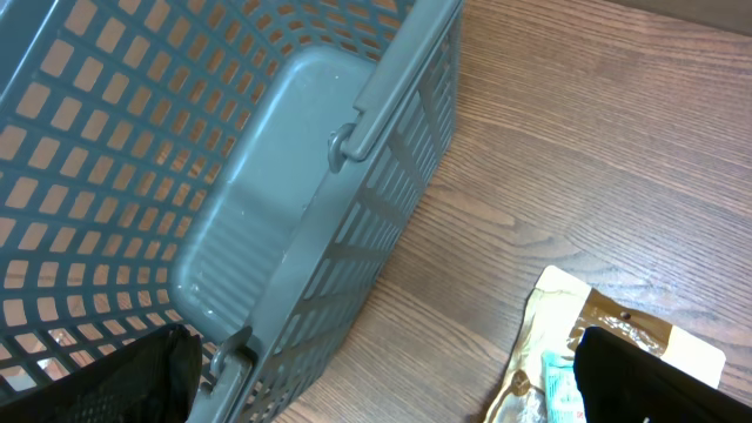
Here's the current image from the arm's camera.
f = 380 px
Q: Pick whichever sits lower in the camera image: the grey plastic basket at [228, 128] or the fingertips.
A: the fingertips
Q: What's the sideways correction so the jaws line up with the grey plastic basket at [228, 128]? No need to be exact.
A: left: 17 centimetres
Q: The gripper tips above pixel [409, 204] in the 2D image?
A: no
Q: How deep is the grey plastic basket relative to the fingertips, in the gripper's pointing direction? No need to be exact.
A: 37 centimetres
